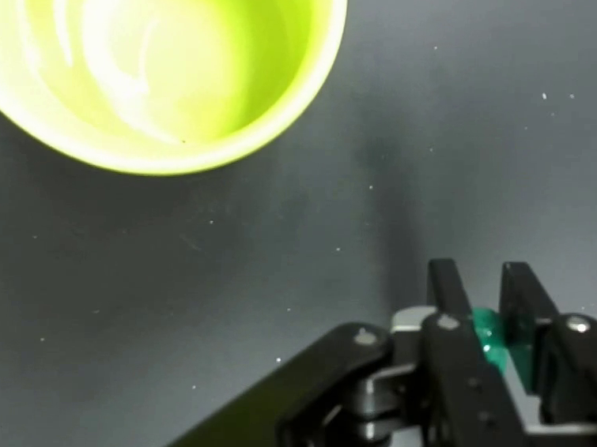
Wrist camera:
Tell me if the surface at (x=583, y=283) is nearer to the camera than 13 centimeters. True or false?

False.

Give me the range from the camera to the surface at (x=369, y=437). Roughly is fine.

12 centimeters.

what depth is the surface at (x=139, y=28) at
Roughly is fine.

22 centimeters.

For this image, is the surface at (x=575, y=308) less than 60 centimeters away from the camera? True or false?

True.

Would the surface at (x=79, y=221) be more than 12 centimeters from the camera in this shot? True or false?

True.

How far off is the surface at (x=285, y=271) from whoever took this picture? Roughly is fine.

24 centimeters.

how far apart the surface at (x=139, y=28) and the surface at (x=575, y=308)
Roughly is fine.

22 centimeters.

